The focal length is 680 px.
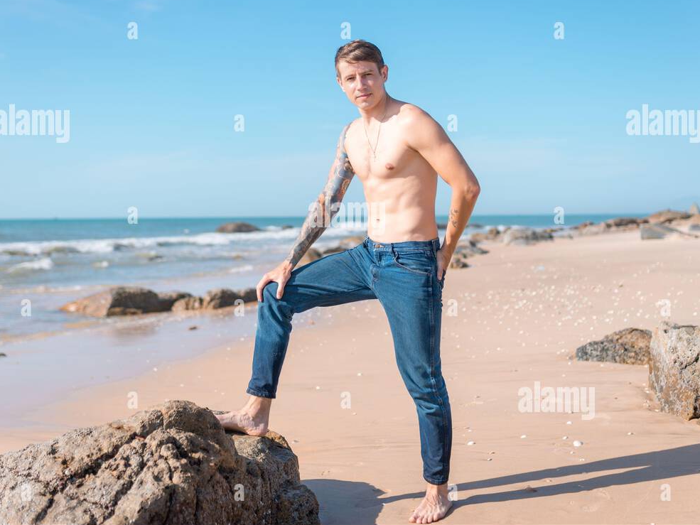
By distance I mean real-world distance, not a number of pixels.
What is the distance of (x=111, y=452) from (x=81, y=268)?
21.9 meters

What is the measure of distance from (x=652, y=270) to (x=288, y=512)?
12585 millimetres

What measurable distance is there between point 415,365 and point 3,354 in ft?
23.4

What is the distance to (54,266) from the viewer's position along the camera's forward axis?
23630mm

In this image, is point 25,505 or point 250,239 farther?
point 250,239

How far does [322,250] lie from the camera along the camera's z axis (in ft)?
86.2

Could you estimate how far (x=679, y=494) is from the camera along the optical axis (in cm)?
387

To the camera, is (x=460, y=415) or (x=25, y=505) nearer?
(x=25, y=505)

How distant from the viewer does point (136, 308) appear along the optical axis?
42.9 ft

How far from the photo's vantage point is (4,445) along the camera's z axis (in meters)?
5.22

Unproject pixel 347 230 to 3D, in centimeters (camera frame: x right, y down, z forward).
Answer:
(-25, -285, 6014)

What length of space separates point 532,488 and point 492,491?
236 mm

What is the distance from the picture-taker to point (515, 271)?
17.0 metres

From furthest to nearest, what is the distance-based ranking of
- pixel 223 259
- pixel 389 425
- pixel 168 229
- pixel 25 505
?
pixel 168 229 → pixel 223 259 → pixel 389 425 → pixel 25 505

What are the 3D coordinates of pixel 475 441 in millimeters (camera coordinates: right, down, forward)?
(942, 1340, 5106)

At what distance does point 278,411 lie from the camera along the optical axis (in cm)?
613

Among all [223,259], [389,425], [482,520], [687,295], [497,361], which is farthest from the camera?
[223,259]

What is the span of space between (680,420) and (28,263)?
2328 cm

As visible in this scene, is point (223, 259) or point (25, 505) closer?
point (25, 505)

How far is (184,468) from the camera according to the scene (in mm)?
2862

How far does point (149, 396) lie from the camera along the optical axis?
6.88m

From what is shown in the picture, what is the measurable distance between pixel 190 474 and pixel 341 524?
3.77 ft

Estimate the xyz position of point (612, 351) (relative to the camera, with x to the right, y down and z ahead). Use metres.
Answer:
(2.75, 0.93, 7.12)
